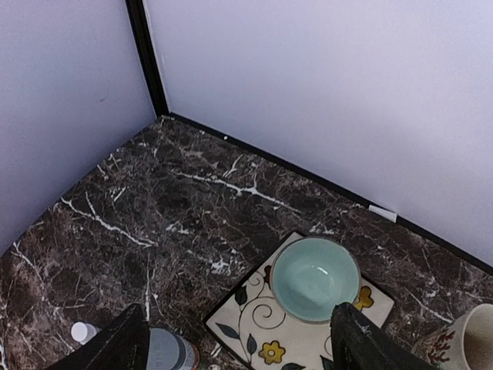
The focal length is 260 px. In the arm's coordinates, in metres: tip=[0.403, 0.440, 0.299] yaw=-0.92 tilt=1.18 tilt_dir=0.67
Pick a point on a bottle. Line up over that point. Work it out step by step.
Bottle: pixel (170, 352)
Spot straight below the gripper: (249, 363)
Error right in the image ≈ -0.079 m
Error up in the image ≈ 0.001 m
Image right, in the arm's axes = (cos(yaw), sin(yaw)) = (cos(-0.92), sin(-0.92)) = (0.606, -0.796)
Image up, in the arm's axes = (-sin(yaw), cos(yaw)) = (0.796, 0.606)
Move = error right × image right + error up × image up = -0.079 × (0.606, -0.796) + 0.001 × (0.796, 0.606) = (-0.047, 0.063) m
Goal = tip + move = (0.403, 0.440) + (-0.047, 0.063) = (0.356, 0.503) m
Distance to move = √((-0.047)² + 0.063²) = 0.079 m
Lined up before moving (within 0.02 m)? 0.079 ≥ 0.02, so no
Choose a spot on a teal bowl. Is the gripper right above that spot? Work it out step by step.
Teal bowl: pixel (316, 277)
Spot straight below the gripper: (249, 363)
Error right in the image ≈ 0.095 m
Error up in the image ≈ 0.112 m
Image right, in the arm's axes = (cos(yaw), sin(yaw)) = (cos(-0.92), sin(-0.92)) = (0.606, -0.796)
Image up, in the arm's axes = (-sin(yaw), cos(yaw)) = (0.796, 0.606)
Move = error right × image right + error up × image up = 0.095 × (0.606, -0.796) + 0.112 × (0.796, 0.606) = (0.147, -0.008) m
Goal = tip + move = (0.403, 0.440) + (0.147, -0.008) = (0.550, 0.432) m
Distance to move = √(0.147² + (-0.008)²) = 0.147 m
Lined up (within 0.02 m)? 0.147 ≥ 0.02, so no
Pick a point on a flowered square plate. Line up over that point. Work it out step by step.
Flowered square plate: pixel (267, 339)
Spot straight below the gripper: (249, 363)
Error right in the image ≈ 0.025 m
Error up in the image ≈ 0.033 m
Image right, in the arm's axes = (cos(yaw), sin(yaw)) = (cos(-0.92), sin(-0.92)) = (0.606, -0.796)
Image up, in the arm's axes = (-sin(yaw), cos(yaw)) = (0.796, 0.606)
Move = error right × image right + error up × image up = 0.025 × (0.606, -0.796) + 0.033 × (0.796, 0.606) = (0.041, 0.000) m
Goal = tip + move = (0.403, 0.440) + (0.041, 0.000) = (0.444, 0.440) m
Distance to move = √(0.041² + 0.000²) = 0.041 m
Lined up before moving (within 0.02 m)? 0.041 ≥ 0.02, so no
